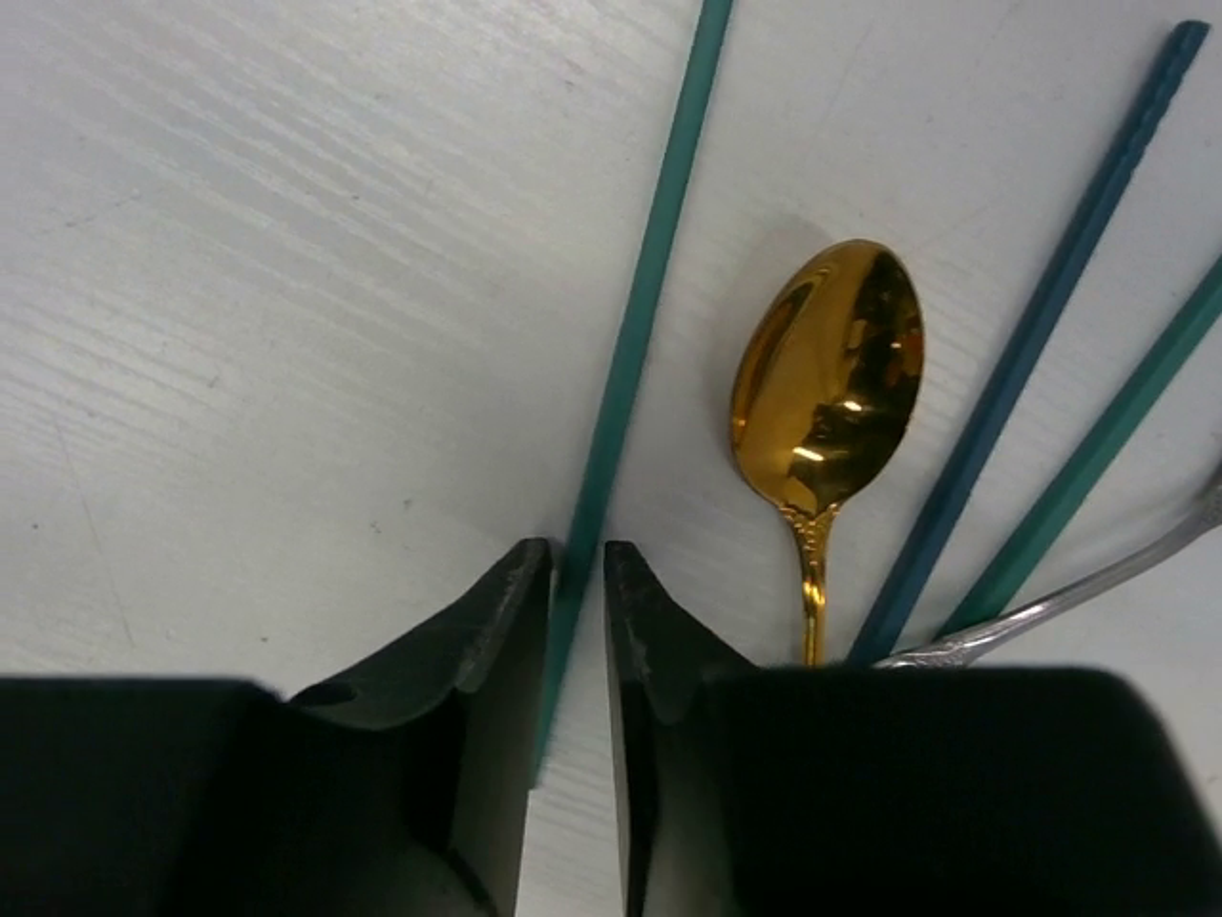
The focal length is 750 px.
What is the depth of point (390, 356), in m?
0.13
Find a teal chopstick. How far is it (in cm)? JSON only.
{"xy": [640, 325], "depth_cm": 13.4}
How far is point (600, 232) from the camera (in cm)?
12.9
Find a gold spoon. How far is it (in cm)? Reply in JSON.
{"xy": [833, 373], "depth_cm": 11.9}
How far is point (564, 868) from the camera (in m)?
0.18
